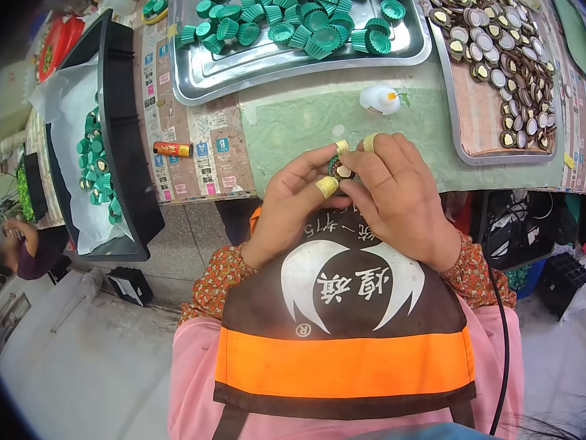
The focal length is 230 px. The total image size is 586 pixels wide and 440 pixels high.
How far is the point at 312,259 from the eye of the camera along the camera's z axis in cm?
24.3

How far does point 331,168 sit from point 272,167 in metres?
0.095

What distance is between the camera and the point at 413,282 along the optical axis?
0.637ft

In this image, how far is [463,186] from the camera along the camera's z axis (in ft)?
0.855

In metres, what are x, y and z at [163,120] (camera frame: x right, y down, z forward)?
(-0.219, -0.164, 0.306)

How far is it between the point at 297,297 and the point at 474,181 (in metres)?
0.299

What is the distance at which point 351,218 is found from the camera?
0.282 m

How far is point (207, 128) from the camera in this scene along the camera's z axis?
0.978 ft

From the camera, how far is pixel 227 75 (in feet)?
0.850

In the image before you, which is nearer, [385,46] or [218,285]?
[385,46]

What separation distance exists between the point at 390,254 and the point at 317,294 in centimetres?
9.1

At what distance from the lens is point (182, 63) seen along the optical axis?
24.9cm

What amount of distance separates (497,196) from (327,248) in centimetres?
56.4

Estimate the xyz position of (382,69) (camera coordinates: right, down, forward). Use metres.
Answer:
(0.107, -0.190, 0.221)

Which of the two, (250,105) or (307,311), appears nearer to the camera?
(307,311)

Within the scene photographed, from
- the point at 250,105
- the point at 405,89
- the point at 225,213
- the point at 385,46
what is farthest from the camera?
the point at 225,213

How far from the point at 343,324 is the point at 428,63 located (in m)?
0.329

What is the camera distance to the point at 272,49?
240 mm

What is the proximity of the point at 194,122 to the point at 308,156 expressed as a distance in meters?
0.192

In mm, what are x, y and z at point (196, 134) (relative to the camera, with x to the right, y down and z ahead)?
(-149, -129, 305)

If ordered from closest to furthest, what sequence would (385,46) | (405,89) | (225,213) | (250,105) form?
(385,46)
(405,89)
(250,105)
(225,213)

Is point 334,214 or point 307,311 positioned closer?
point 307,311

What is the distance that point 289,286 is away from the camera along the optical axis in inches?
9.02
